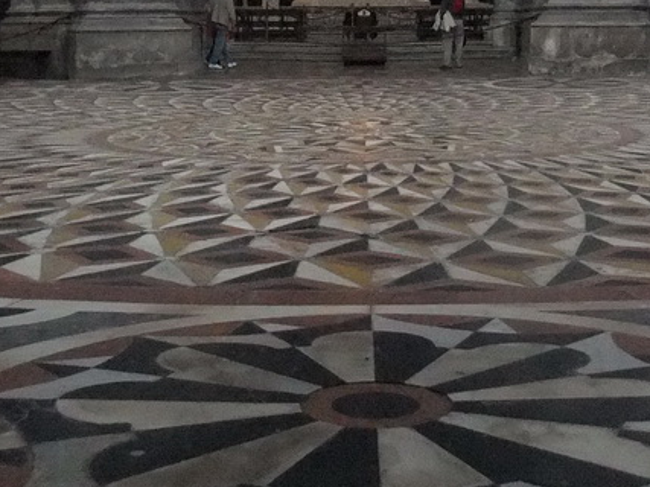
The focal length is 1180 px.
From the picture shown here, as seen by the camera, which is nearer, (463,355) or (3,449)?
(3,449)

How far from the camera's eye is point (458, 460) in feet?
7.39

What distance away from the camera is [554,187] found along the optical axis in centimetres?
568

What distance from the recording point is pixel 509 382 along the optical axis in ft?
8.95

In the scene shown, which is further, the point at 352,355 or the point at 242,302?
the point at 242,302

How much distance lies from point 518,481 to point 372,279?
1.71 m

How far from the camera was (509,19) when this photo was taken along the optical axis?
71.9 ft

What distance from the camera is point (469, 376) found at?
278 cm

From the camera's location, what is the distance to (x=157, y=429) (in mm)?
2464

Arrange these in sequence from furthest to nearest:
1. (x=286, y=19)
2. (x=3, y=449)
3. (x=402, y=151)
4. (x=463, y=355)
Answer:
(x=286, y=19)
(x=402, y=151)
(x=463, y=355)
(x=3, y=449)

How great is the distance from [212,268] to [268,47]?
62.9ft

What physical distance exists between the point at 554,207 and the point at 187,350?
2.51 meters

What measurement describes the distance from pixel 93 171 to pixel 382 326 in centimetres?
356

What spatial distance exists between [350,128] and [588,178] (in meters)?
2.99

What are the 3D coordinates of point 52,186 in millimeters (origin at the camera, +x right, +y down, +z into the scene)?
(-1349, -289, 5907)

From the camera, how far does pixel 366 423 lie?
8.05 feet

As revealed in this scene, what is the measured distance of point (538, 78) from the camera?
15149 millimetres

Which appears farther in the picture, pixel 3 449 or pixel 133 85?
pixel 133 85

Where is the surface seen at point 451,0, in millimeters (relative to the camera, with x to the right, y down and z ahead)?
(2035, -3907, 18633)

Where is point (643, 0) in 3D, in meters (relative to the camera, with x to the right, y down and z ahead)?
(4.43, -3.37, 15.99)

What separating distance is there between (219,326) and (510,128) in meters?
5.64

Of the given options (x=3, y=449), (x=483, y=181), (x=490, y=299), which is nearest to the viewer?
(x=3, y=449)

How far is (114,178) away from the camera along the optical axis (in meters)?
6.14
